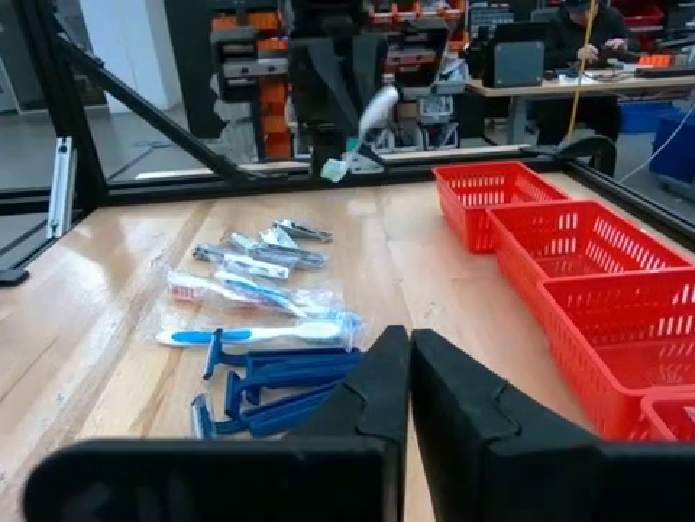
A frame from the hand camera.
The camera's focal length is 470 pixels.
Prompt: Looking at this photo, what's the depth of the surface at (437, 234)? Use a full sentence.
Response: The camera sees the surface at (437, 234) at a depth of 0.547 m.

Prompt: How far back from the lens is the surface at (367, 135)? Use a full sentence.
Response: From where the picture was taken, the surface at (367, 135) is about 0.335 m away.

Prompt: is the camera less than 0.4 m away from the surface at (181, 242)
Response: Nope.

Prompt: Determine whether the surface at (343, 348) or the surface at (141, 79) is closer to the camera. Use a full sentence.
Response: Of the surface at (343, 348) and the surface at (141, 79), nearest the camera position is the surface at (343, 348).

